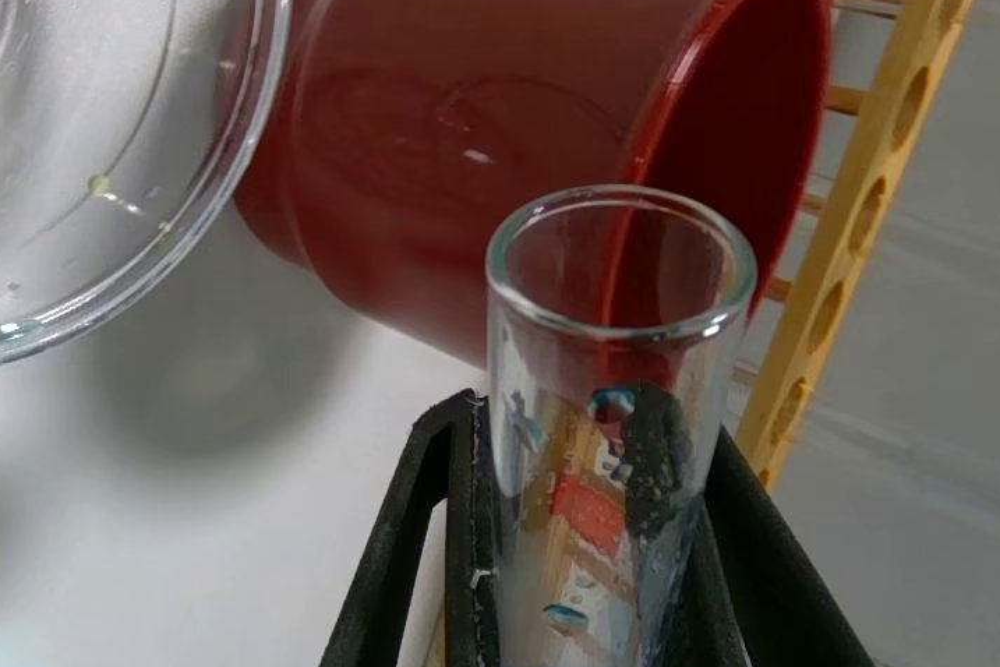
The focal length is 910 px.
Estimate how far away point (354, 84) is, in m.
0.143
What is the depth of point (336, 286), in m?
0.173
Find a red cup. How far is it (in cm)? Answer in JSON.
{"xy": [515, 70], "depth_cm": 12.8}
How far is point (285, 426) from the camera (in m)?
0.222
